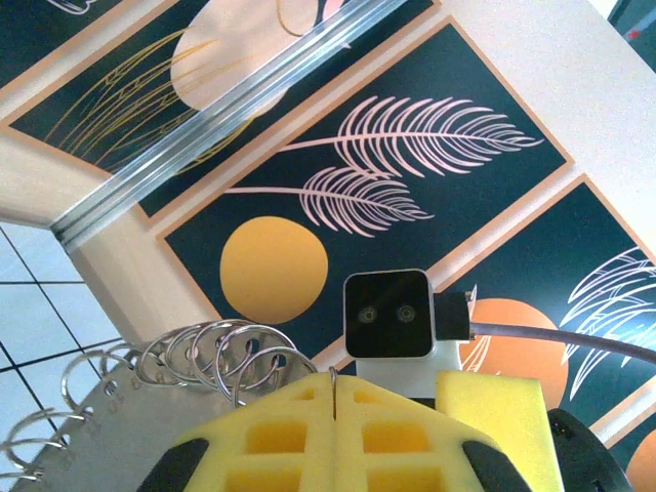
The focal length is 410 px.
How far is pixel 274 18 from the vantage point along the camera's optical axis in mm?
576

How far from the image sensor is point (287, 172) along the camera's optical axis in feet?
2.234

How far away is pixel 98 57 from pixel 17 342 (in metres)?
0.314

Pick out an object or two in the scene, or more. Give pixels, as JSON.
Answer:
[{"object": "keyring", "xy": [139, 381]}]

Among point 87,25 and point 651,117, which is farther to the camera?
point 651,117

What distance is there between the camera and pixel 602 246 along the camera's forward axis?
65.1 cm

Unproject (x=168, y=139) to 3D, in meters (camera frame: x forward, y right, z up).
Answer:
(0.656, -0.256, 0.176)

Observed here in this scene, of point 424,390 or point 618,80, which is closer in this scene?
point 424,390

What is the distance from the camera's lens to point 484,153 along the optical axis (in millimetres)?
669

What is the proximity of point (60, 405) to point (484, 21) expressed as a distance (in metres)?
0.815

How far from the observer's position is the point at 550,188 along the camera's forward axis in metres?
0.661

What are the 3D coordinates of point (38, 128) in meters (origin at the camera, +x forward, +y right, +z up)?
(0.468, -0.336, 0.140)

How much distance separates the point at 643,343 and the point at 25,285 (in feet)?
2.894

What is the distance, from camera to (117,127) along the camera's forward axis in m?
0.557

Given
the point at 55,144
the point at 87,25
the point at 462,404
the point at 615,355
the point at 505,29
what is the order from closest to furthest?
the point at 462,404 → the point at 87,25 → the point at 55,144 → the point at 615,355 → the point at 505,29

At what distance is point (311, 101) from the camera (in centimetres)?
68.7

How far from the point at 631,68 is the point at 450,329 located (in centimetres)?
74.5

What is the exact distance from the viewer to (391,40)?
689 millimetres
